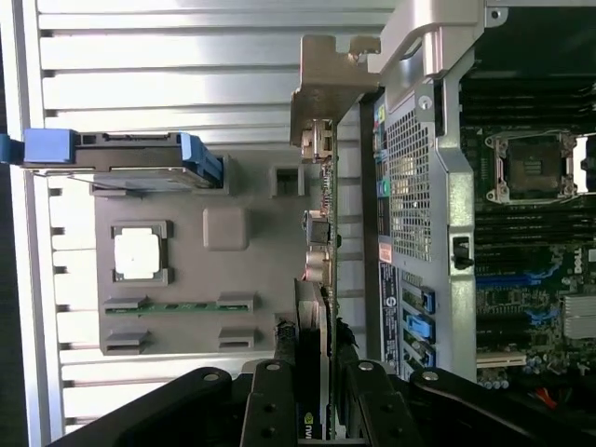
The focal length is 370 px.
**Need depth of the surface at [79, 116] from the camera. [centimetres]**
Approximately 37.7 centimetres.

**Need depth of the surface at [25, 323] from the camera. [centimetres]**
Approximately 37.8 centimetres.

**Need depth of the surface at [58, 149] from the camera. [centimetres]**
Approximately 21.9 centimetres.

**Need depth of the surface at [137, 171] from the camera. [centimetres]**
Approximately 23.0 centimetres.

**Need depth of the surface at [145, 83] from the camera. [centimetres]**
Approximately 37.8 centimetres.

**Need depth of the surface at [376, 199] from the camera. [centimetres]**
Approximately 37.5 centimetres.

